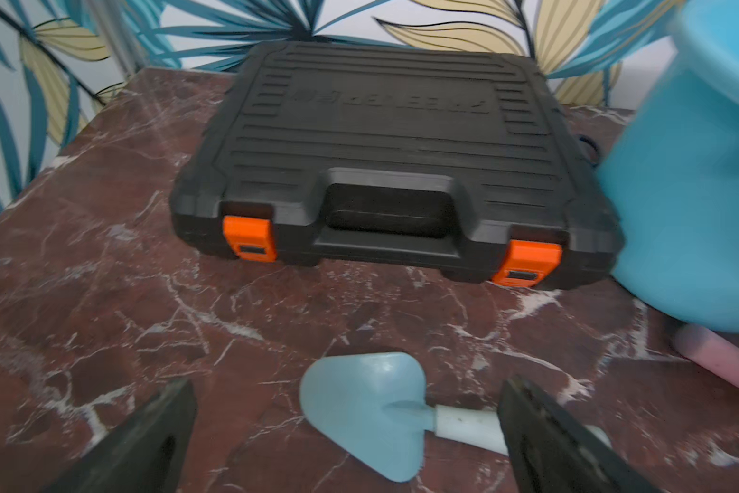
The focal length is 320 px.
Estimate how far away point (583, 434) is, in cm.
6.8
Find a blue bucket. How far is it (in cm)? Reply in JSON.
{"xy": [689, 199], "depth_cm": 21.8}
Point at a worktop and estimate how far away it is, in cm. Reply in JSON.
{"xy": [88, 293], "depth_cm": 28.7}
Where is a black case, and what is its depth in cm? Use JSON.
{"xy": [384, 145], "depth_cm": 29.3}
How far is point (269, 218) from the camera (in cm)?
25.5
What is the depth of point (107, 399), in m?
0.238
